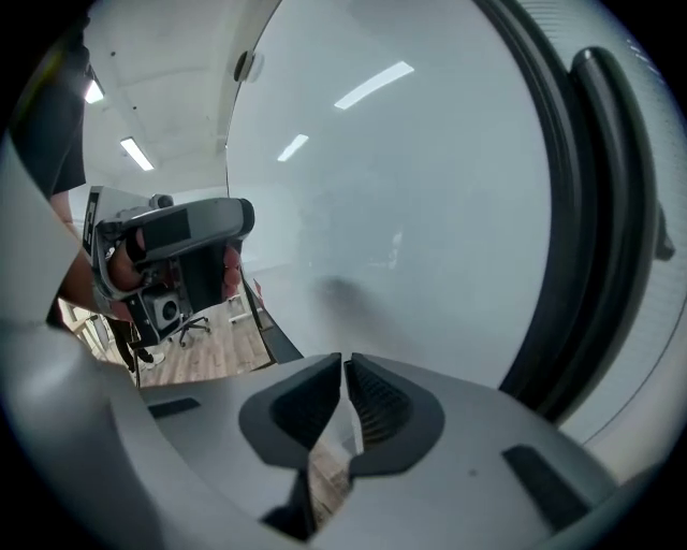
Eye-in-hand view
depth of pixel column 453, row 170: 7cm
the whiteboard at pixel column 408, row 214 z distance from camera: 9cm
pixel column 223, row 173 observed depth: 309cm
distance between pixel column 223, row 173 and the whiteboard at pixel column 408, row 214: 496cm
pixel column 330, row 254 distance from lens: 17cm
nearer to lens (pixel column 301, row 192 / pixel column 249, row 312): pixel column 301, row 192
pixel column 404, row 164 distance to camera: 8cm
